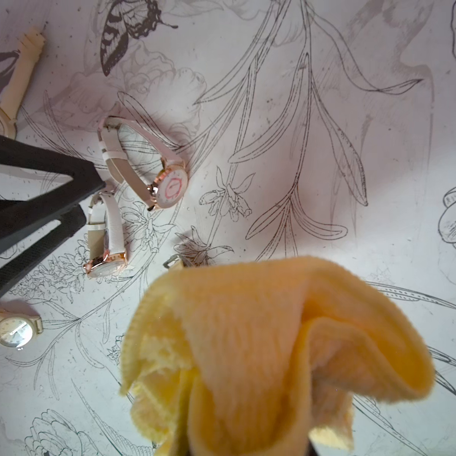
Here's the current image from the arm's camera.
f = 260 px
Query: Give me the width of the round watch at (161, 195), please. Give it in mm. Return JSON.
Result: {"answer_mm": 42}
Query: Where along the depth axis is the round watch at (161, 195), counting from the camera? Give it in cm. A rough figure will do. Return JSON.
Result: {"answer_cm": 17}
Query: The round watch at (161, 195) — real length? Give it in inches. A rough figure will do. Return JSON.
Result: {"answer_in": 3}
